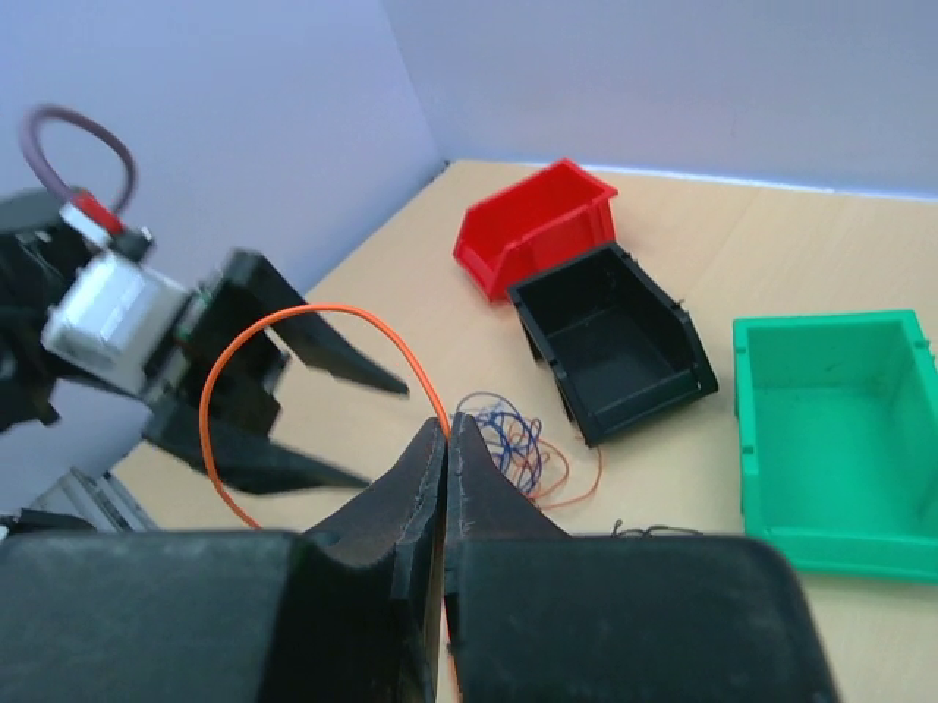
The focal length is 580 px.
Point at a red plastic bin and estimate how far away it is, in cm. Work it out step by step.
Location: (554, 235)
Opposite edges: (463, 266), (610, 186)
Size in the image = sqrt((610 - 463)^2 + (266 - 186)^2) = 167 px
Real size ≈ 19.3 cm
Distance from the camera = focal length * real size / size in the image = 580 * 19.3 / 167 = 67.0 cm
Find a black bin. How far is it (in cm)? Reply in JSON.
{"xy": [620, 344], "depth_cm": 57.8}
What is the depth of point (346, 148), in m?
0.895
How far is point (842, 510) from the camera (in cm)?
40.2
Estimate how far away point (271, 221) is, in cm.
83.5
